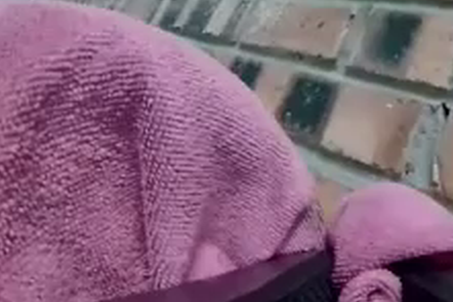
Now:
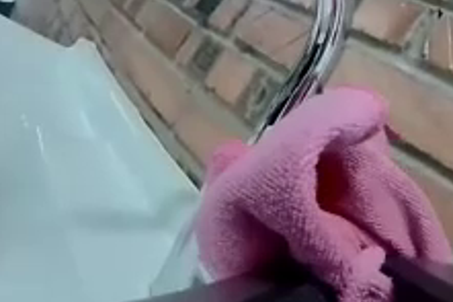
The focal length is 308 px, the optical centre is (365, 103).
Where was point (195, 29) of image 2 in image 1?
hidden
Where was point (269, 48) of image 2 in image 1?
hidden
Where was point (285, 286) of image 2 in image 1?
on the gripper
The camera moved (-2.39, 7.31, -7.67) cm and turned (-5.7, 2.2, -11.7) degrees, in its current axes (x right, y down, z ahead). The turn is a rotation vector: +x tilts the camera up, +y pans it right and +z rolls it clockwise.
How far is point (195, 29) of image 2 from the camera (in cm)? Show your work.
In image 1: hidden, so can't triangulate
Depth ≈ 35.3 cm
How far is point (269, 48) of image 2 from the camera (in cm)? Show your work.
In image 1: hidden, so can't triangulate
Depth ≈ 30.2 cm
